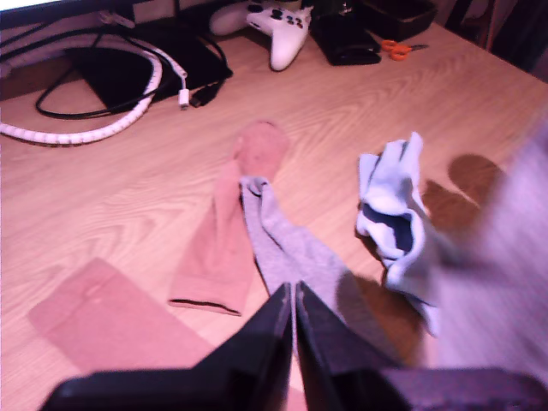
<question>How far back from the lens is the spot at (510,27)?</question>
<answer>about 167.7 cm</answer>
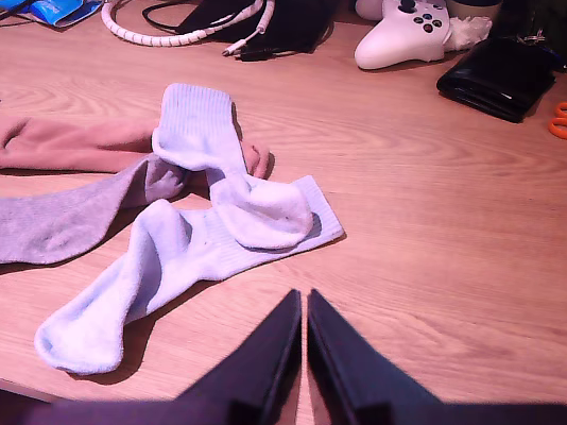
<question>How far back from the lens is the spot at (46,236)?</question>
<answer>about 38.0 cm</answer>
